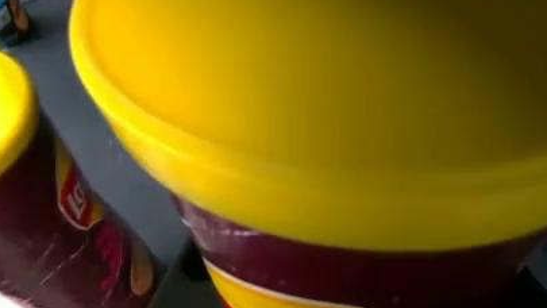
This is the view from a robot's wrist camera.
Question: What's the camera depth reading for pixel [51, 141] in cm? Round it. Spell it out.
Answer: sixteen centimetres

Question: Is pixel [106, 177] more distant from the camera than 30 centimetres? Yes or no?
Answer: yes

Question: hey which is further back, pixel [57, 303] or pixel [58, 96]
Answer: pixel [58, 96]

Question: I want to know how far pixel [62, 60] is from the camera. Give it in cm. Round it. Spell it out.
Answer: forty-seven centimetres

